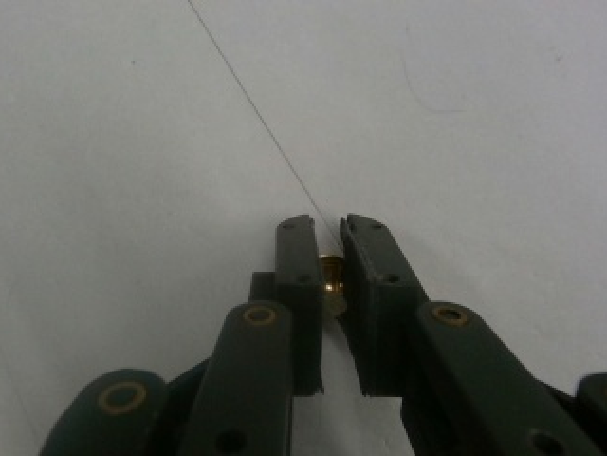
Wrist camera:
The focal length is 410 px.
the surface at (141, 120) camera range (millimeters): 120
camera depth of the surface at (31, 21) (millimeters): 126
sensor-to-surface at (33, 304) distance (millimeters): 109
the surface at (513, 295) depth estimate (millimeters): 112
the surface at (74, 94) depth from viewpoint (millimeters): 121
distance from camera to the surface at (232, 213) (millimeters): 115
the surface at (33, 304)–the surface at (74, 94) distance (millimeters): 62
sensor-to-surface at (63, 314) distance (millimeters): 108
